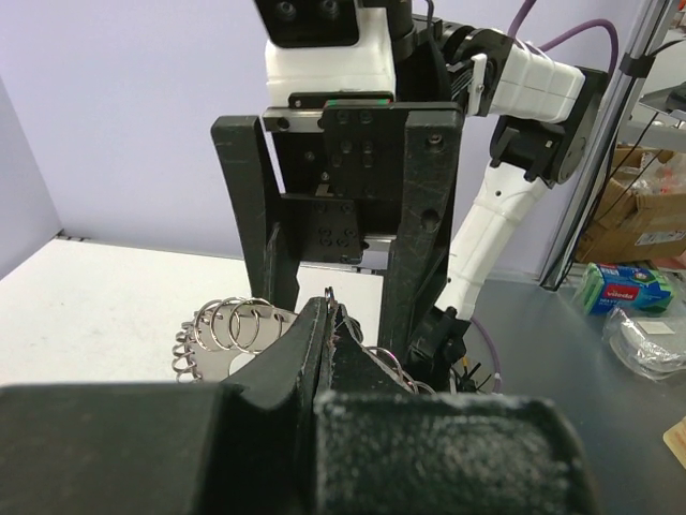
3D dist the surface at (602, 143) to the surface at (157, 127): 758mm
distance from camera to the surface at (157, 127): 764mm
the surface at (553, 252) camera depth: 791mm
